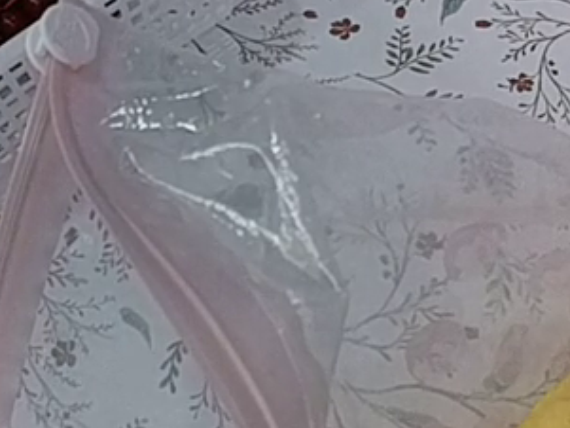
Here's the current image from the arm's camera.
(1) Need depth of the surface at (x=534, y=161) from the camera.
Solution: 314 millimeters
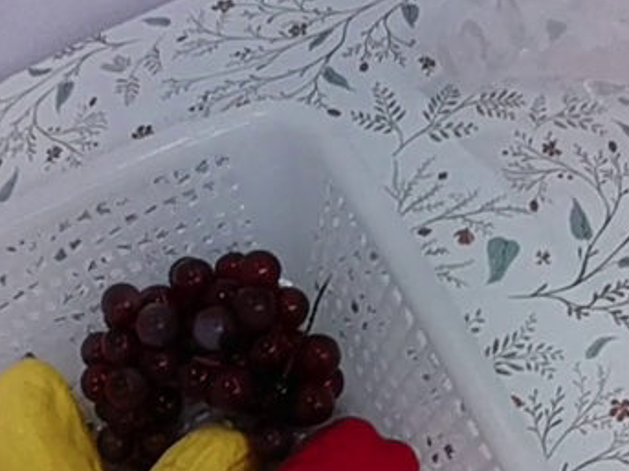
(2) Need depth of the surface at (x=419, y=96) from the camera.
Solution: 431 millimeters
